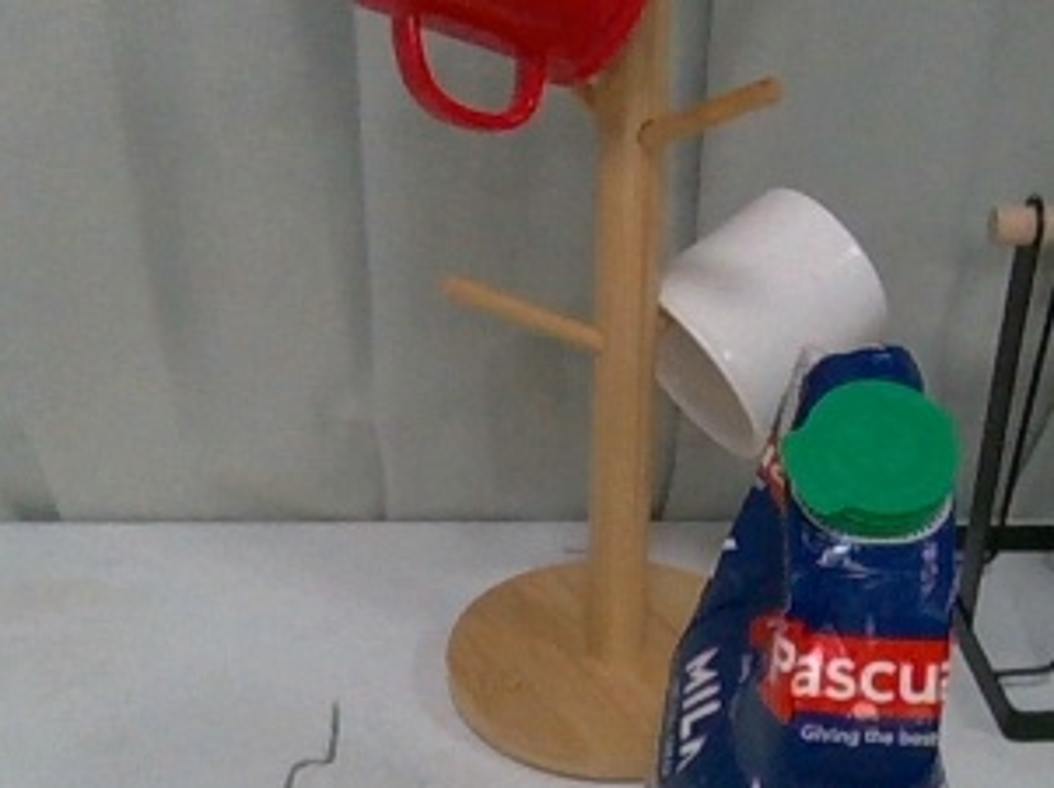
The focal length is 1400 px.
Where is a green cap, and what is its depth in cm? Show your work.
Pixel: (870, 460)
Endpoints: (786, 460), (957, 460)
Apparent size = 957 - 786 = 171 px
Actual size ~ 3.2 cm
Depth = focal length * actual size / apparent size = 1400 * 3.2 / 171 = 26.2 cm
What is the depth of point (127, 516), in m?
0.613
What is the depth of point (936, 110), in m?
0.507
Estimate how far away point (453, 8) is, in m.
0.364
